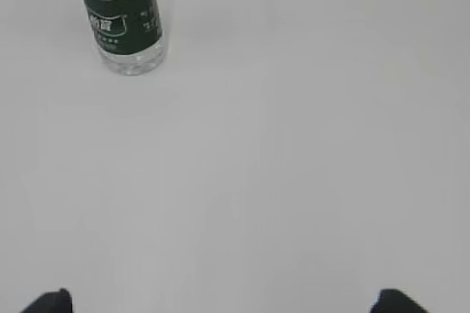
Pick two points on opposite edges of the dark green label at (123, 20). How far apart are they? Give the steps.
True span ≈ 5.5 cm
Edges: (92, 27), (158, 13)
Span in pixels = √((158 - 92)² + (27 - 13)²) = 67 px
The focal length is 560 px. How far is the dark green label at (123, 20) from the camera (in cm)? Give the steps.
Depth = focal length · true span / span in pixels = 560 · 5.5 / 67 = 46.0 cm
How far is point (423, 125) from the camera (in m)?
0.445
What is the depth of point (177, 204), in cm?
40.9
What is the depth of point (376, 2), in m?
0.535
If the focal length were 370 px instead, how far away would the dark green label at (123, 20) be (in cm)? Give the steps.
Depth = focal length · true span / span in pixels = 370 · 5.5 / 67 = 30.4 cm
